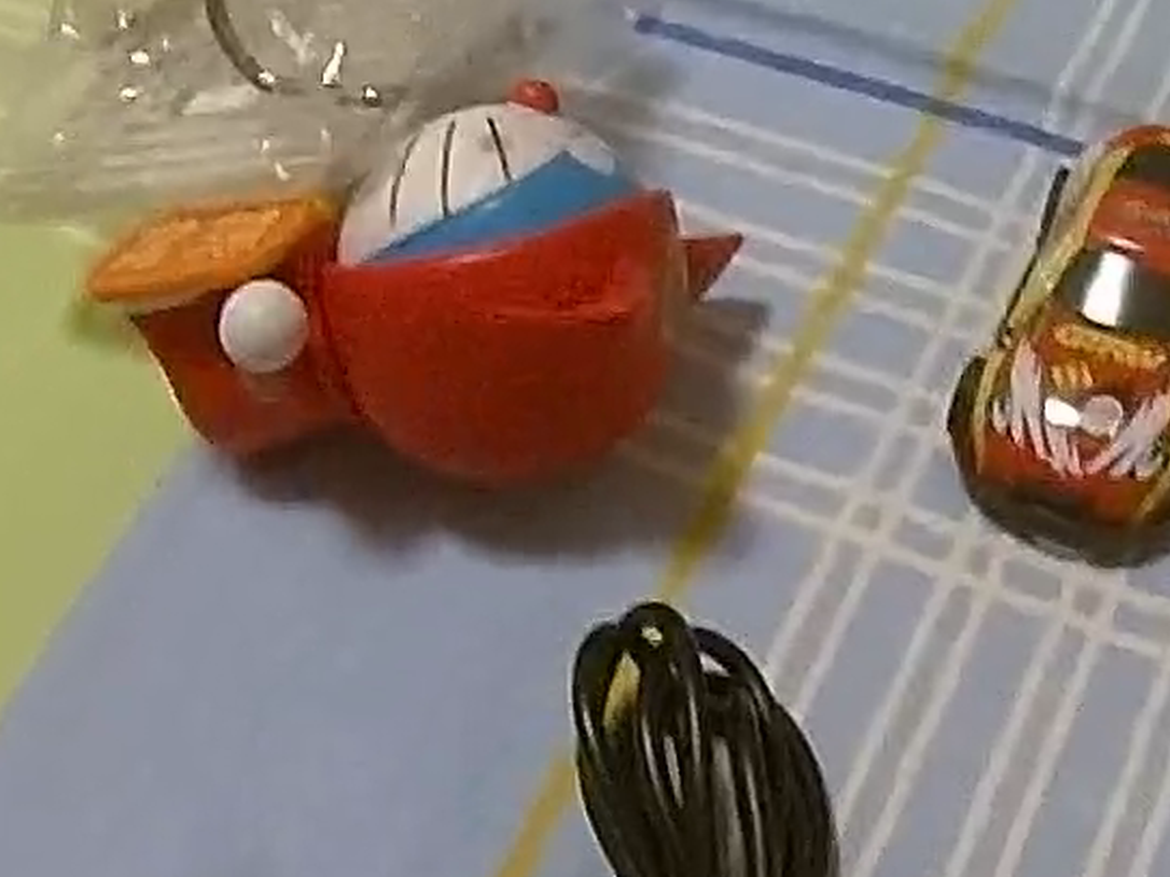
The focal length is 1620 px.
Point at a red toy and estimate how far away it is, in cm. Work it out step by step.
Pixel: (496, 302)
Edge pixels: (379, 171), (491, 483)
Span in the image = sqrt((491 - 379)^2 + (483 - 171)^2) = 331 px
Real span ≈ 3.8 cm
Distance = focal length * real span / span in the image = 1620 * 3.8 / 331 = 18.6 cm
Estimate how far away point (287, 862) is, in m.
0.177
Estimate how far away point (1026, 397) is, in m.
0.189
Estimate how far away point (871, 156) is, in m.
0.229
